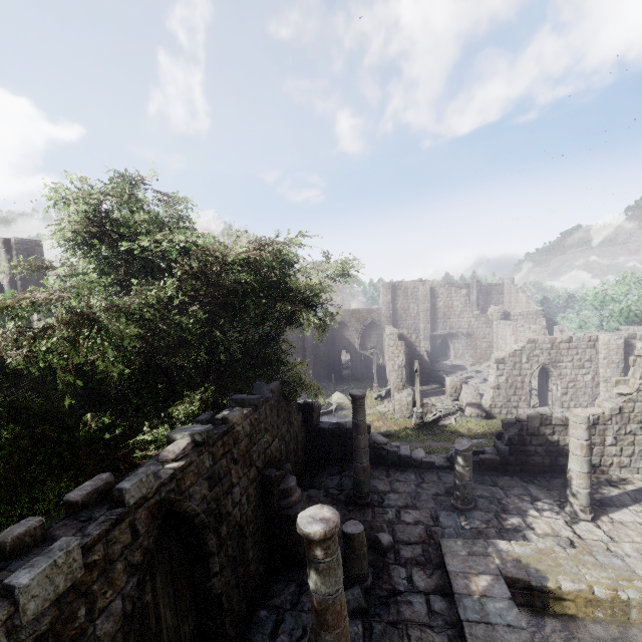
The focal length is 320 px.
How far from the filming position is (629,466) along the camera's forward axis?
39.9 feet

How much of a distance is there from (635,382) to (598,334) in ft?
43.9

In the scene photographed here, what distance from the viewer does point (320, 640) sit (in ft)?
14.7

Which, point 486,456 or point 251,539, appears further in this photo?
point 486,456

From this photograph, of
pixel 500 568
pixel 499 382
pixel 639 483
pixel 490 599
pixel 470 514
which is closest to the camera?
pixel 490 599

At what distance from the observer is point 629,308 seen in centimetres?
3088

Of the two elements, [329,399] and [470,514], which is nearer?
[470,514]

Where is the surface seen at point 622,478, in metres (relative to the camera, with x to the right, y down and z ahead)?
(11.21, 5.88, 11.94)

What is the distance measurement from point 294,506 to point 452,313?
39.4 metres

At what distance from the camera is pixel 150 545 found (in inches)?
183

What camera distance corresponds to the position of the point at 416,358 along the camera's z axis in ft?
113

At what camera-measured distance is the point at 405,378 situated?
29297 mm

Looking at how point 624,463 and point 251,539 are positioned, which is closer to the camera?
point 251,539

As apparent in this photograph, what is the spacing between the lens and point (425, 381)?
113 ft

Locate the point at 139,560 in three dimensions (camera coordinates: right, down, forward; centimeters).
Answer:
(-247, 326, 438)

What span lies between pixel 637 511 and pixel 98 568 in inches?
576

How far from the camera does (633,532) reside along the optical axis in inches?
371

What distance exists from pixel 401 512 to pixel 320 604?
750 cm

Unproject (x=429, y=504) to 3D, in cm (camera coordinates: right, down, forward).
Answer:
(381, 641, 1124)

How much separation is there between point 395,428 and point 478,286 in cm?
3685

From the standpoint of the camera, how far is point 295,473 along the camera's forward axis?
11.8m

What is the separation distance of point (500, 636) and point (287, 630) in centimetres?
438

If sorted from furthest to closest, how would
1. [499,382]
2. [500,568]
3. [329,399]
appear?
[329,399] > [499,382] > [500,568]
